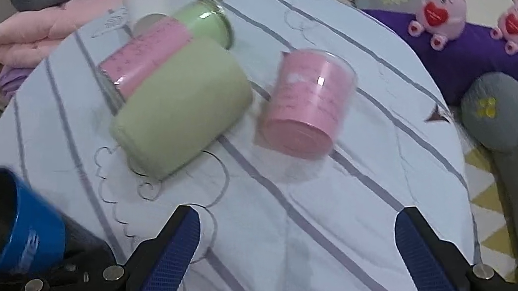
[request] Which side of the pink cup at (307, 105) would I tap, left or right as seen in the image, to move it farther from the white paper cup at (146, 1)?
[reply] Left
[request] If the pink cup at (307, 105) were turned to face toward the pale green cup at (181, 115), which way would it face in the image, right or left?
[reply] Left
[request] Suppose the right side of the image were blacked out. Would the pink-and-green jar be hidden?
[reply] No
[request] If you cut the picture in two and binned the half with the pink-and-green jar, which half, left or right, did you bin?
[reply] Left
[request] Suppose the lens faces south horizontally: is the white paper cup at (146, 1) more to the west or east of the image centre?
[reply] East
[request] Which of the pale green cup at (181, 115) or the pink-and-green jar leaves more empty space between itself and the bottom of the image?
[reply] The pink-and-green jar
